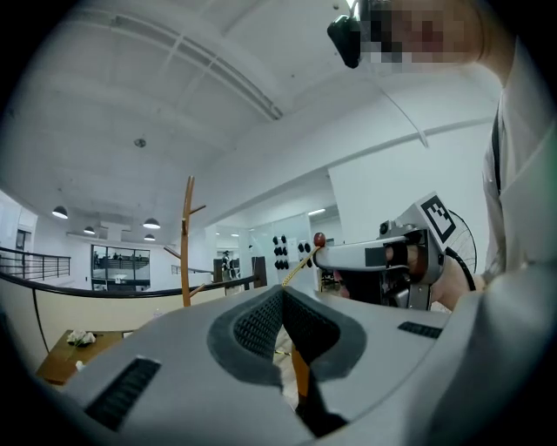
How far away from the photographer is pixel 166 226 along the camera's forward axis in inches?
208.08

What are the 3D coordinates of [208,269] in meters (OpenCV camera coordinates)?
(-2.098, 1.406, 3.433)

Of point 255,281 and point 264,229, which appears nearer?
point 255,281

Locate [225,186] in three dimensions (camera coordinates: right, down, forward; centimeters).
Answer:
(-112.1, -71.3, 254.2)

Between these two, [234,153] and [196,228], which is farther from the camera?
[196,228]

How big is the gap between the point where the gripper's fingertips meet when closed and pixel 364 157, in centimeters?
151.9

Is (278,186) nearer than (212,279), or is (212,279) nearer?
(278,186)

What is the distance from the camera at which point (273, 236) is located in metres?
4.246

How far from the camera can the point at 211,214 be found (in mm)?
2787

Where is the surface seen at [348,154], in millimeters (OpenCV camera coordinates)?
(710, -699, 1197)

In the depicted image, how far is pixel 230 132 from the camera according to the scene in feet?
7.599

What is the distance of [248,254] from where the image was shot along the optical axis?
15.175 feet

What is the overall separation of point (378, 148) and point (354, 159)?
274mm

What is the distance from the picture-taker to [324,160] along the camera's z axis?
1.364m

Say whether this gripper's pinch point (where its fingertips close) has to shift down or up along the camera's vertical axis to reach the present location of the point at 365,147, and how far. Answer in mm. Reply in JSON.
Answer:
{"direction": "up", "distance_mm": 802}

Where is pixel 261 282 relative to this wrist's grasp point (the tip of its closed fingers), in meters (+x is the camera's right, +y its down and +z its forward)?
(-0.284, 0.844, 1.702)

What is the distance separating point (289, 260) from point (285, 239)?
64.0 cm

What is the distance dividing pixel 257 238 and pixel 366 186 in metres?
4.024

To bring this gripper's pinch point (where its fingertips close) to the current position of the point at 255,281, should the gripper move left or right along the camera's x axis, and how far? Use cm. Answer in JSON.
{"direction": "left", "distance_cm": 36.8}

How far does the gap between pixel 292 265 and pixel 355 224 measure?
9.418 ft

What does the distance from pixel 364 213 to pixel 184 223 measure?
134.0 cm

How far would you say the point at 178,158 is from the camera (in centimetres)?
259.7

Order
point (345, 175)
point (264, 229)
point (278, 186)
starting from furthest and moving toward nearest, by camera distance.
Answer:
point (264, 229), point (278, 186), point (345, 175)

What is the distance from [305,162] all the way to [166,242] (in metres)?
7.927

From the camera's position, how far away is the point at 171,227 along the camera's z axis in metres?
5.386

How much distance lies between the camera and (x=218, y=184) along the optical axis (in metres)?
2.783

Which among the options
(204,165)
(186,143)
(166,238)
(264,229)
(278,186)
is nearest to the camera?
(278,186)
